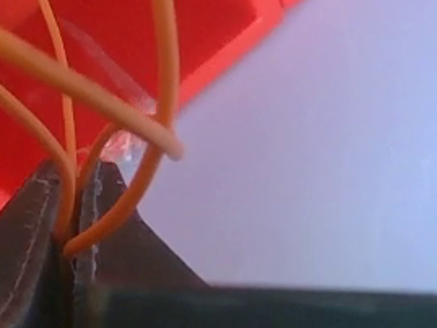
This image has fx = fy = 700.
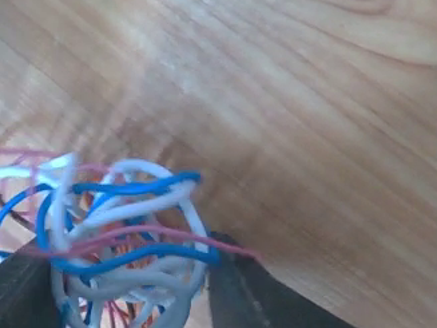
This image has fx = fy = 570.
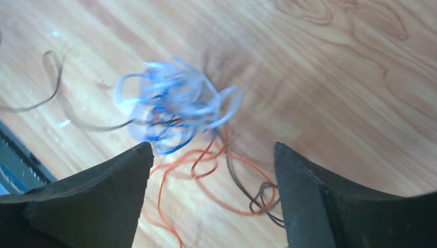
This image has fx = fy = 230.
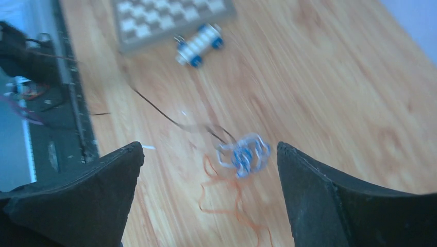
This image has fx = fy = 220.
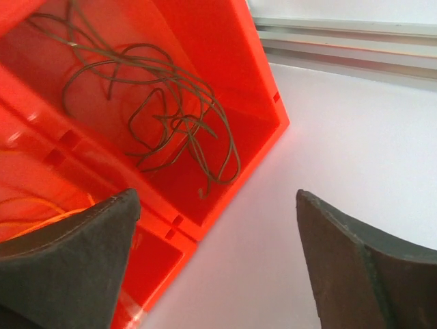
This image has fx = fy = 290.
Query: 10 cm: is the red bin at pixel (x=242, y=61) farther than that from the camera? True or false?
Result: True
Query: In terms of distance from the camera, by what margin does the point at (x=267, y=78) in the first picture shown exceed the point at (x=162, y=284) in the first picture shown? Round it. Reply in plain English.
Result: Depth-wise, the point at (x=267, y=78) in the first picture shown exceeds the point at (x=162, y=284) in the first picture shown by 16 cm.
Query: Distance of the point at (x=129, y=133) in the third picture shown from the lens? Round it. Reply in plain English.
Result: The depth at the point at (x=129, y=133) in the third picture shown is 24 cm.
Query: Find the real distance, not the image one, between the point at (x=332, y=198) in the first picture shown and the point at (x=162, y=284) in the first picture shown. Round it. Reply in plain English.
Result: Between the point at (x=332, y=198) in the first picture shown and the point at (x=162, y=284) in the first picture shown, the distance is 14 cm.
